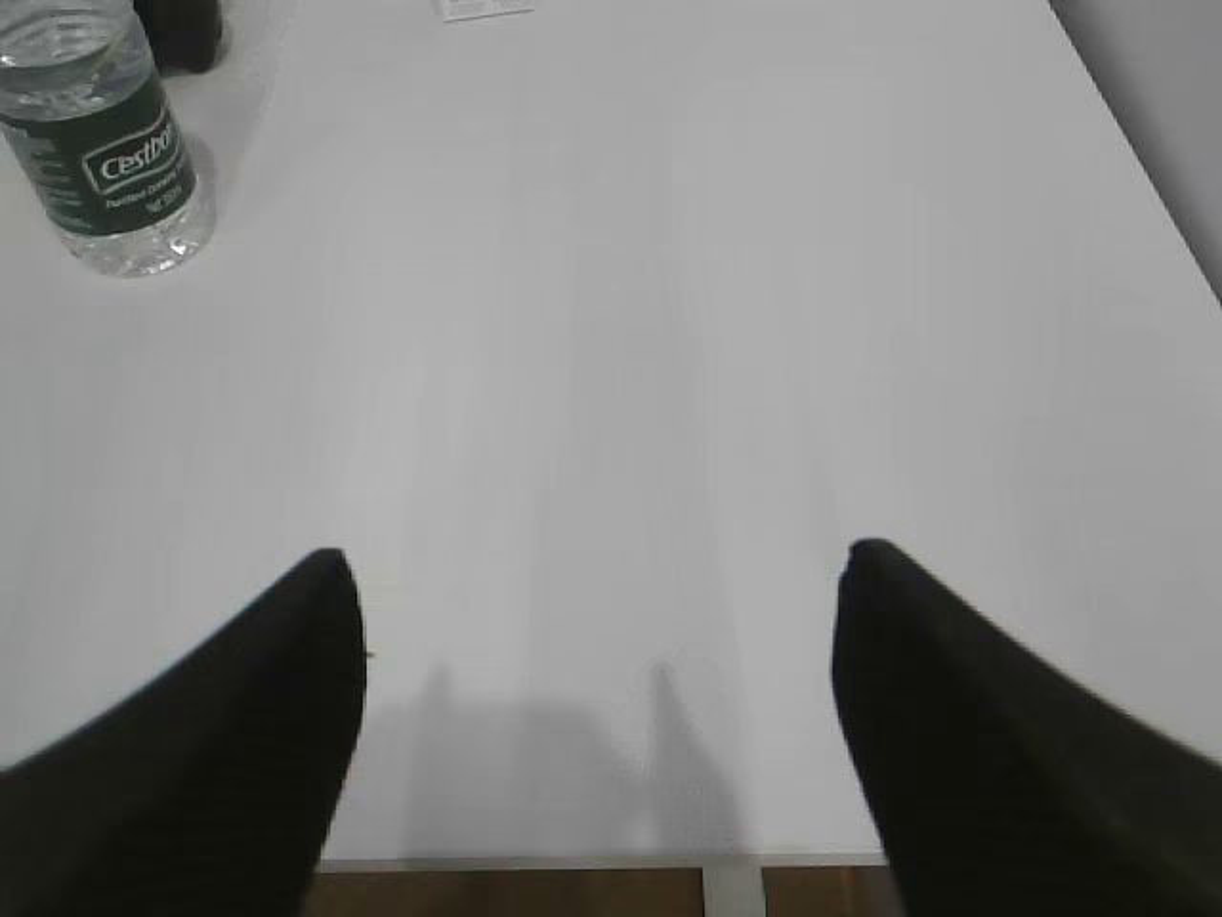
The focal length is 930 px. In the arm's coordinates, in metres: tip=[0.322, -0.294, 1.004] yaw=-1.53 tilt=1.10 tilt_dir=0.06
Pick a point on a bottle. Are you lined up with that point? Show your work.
Bottle: at (86, 123)
Where the gripper would land if lowered straight down: (614, 912)
Error right in the picture ≈ -0.174 m
Error up in the picture ≈ 0.226 m
Picture right, in the arm's axes = (cos(yaw), sin(yaw)) = (cos(-1.53), sin(-1.53)) = (0.041, -0.999)
Picture up, in the arm's axes = (-sin(yaw), cos(yaw)) = (0.999, 0.041)
Move = error right × picture right + error up × picture up = -0.174 × (0.041, -0.999) + 0.226 × (0.999, 0.041) = (0.219, 0.183) m
Target = tip + move = (0.322, -0.294) + (0.219, 0.183) = (0.541, -0.111) m
Length of the move = √(0.219² + 0.183²) = 0.285 m
Lined up (within 0.02 m)? 0.285 ≥ 0.02, so no
